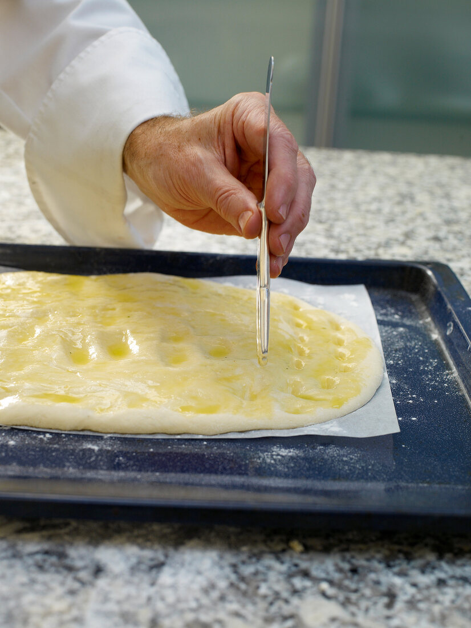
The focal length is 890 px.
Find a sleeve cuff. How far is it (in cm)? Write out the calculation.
Pixel: (100, 140)
Endpoints: (77, 244), (126, 27)
Size in the image = sqrt((126 - 77)^2 + (244 - 27)^2) = 222 px
Actual size: about 16.0 cm
Depth = focal length * actual size / size in the image = 890 * 16.0 / 222 = 64.1 cm
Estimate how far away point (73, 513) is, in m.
0.421
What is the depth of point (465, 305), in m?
0.602
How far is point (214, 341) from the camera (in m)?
0.562
